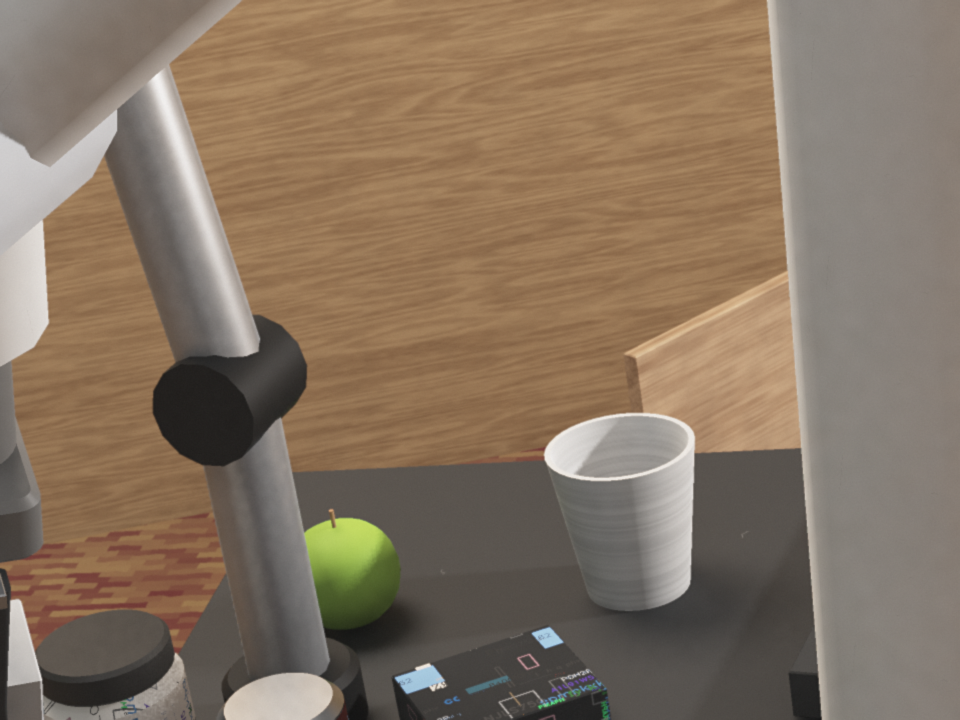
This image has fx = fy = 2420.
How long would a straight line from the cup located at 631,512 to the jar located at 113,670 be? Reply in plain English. The distance separating the cup located at 631,512 and the jar located at 113,670 is roughly 34.1 cm.
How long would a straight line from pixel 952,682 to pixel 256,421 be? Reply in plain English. The distance separating pixel 952,682 and pixel 256,421 is roughly 47.4 cm.
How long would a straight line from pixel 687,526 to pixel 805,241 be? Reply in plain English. The distance separating pixel 687,526 and pixel 805,241 is roughly 60.5 cm.
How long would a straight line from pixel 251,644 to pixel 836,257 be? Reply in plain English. The distance separating pixel 251,644 and pixel 836,257 is roughly 58.0 cm.
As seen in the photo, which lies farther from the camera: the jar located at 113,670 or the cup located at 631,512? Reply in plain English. Ranking the jar located at 113,670 and the cup located at 631,512 by depth, the farther comes out as the cup.
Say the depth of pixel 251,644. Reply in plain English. The camera sees pixel 251,644 at a depth of 118.9 cm.
